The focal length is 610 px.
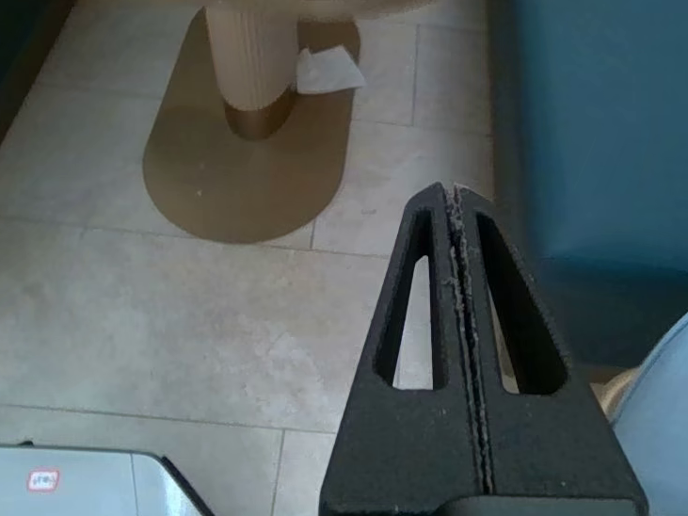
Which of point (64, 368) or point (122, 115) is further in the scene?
point (122, 115)

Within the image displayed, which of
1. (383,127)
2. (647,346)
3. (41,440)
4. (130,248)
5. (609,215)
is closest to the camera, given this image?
(609,215)

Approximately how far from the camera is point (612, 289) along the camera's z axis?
27.29 inches

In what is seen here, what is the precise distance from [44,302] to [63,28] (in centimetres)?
63.9

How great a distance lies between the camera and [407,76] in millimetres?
1299

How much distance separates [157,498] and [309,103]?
0.811 m

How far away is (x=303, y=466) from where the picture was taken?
929 mm

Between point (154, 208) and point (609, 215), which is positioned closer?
point (609, 215)

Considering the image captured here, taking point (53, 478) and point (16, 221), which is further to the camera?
point (16, 221)

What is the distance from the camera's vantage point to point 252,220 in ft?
3.660

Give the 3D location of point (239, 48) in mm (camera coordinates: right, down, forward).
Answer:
(-171, -349, 1008)

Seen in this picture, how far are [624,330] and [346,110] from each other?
0.710 m

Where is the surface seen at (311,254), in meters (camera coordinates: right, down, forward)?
(-0.056, -0.007, 1.096)

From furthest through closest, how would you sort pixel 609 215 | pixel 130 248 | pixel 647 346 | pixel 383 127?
pixel 383 127
pixel 130 248
pixel 647 346
pixel 609 215

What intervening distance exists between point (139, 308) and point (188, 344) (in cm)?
10.8

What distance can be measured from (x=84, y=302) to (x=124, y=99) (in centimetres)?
44.0

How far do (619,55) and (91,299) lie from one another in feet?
2.969

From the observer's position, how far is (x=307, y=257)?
3.587 ft

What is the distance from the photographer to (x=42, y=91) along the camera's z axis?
123.8 centimetres

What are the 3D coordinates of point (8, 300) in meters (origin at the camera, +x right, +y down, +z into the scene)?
(-0.549, 0.070, 1.042)

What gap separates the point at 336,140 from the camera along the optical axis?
3.943 ft

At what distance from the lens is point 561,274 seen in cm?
68.1

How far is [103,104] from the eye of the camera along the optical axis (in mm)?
1232
